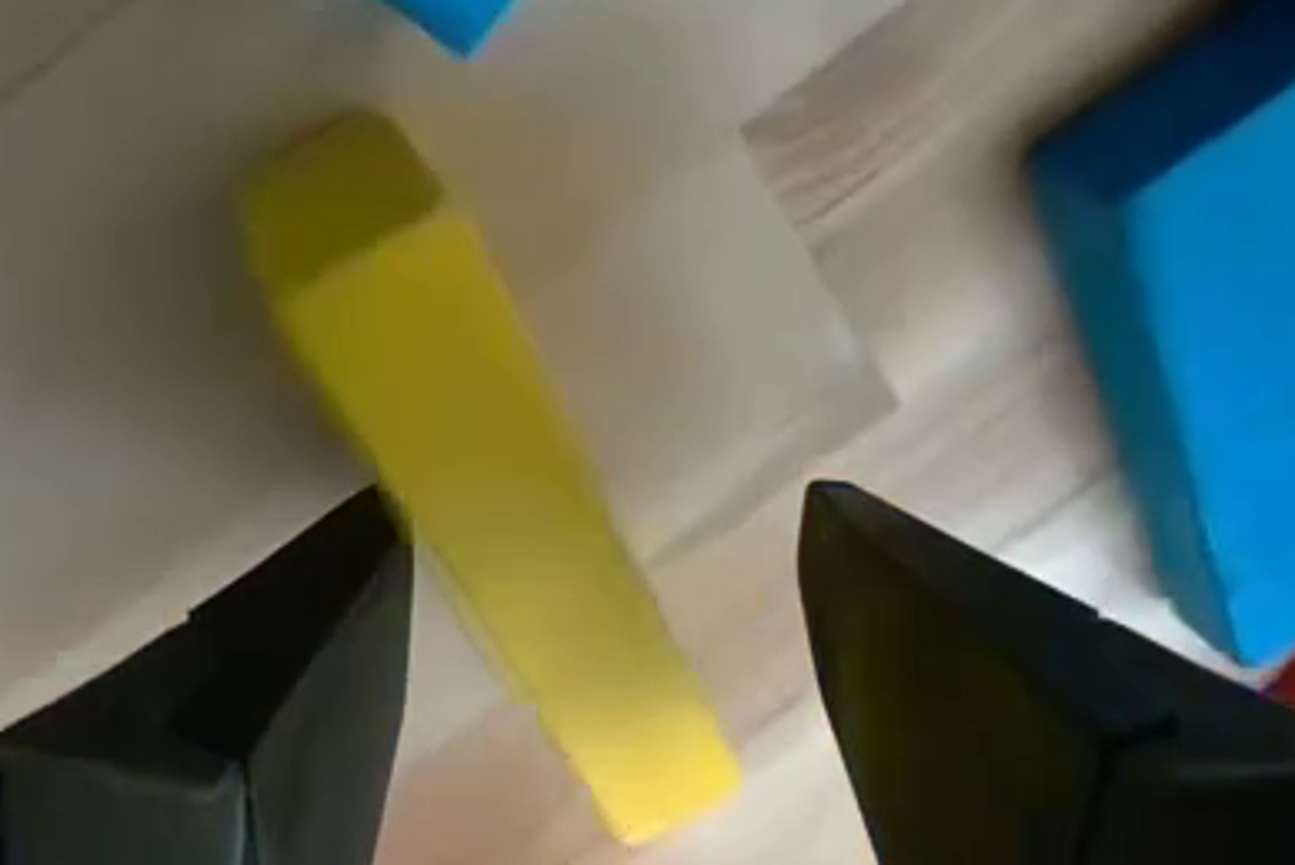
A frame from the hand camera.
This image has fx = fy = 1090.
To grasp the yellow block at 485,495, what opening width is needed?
1.6 centimeters
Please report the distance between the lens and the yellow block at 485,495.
9.3 centimeters
